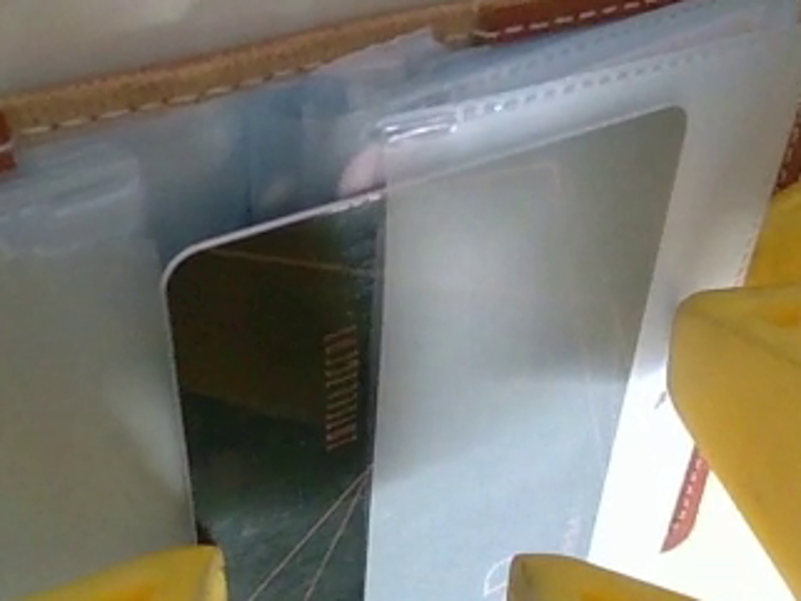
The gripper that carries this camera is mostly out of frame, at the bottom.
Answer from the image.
### hand lined up w/ the credit card @ (402, 385) to within 1.1 inches?
yes

### What's the forward offset of the credit card @ (402, 385) from the fingertips along the tool axis in inches?
0.5

